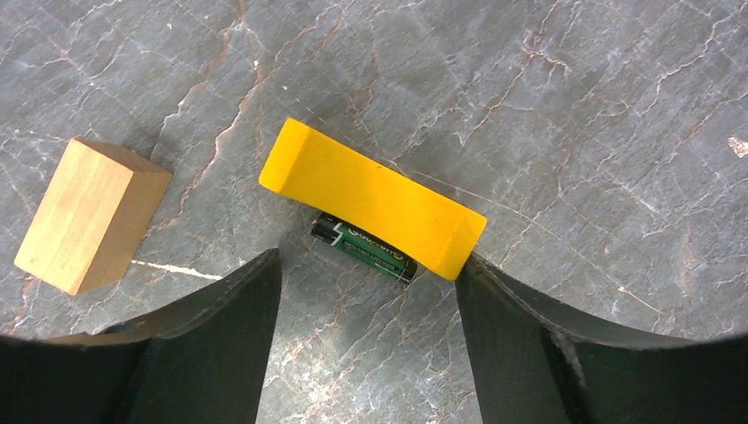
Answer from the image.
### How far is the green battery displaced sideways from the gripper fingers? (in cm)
About 0.9 centimeters to the left, I think.

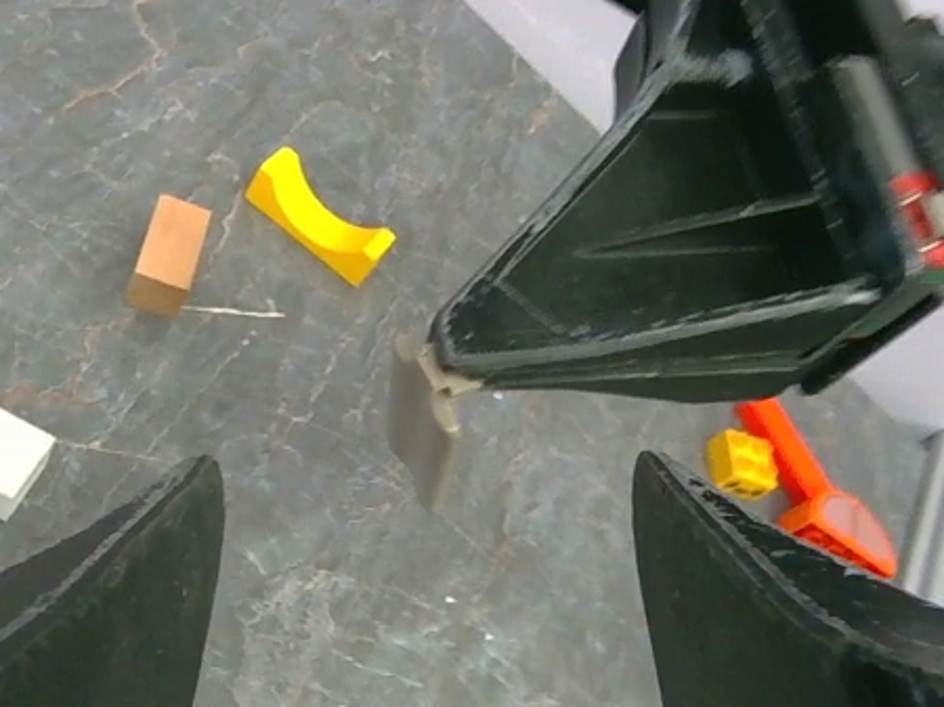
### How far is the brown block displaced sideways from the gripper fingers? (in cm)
About 11.6 centimeters to the left, I think.

